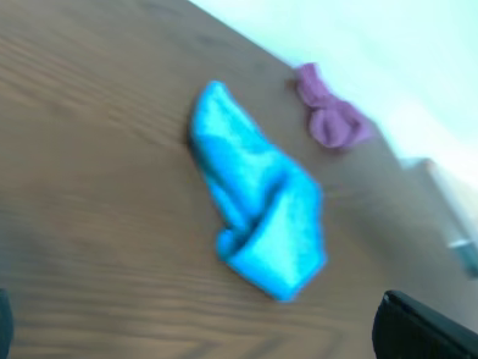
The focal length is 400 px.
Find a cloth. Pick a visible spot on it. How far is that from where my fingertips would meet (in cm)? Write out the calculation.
Where the fingertips would meet: pixel (186, 309), depth ≈ 9.5 cm
Cloth: pixel (266, 192), depth ≈ 39.6 cm
Ahead = object depth - fingertip depth = 39.6 - 9.5 = 30.1 cm
Right of the fingertips ≈ 7.7 cm
Down from the fingertips ≈ -1.0 cm
Total distance = sqrt(ahead^2 + right^2 + down^2) = sqrt(30.1^2 + 7.7^2 + (-1.0)^2) = 31.1 cm
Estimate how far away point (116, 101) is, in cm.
37.7
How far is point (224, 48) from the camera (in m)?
0.637
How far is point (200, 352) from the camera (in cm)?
28.3
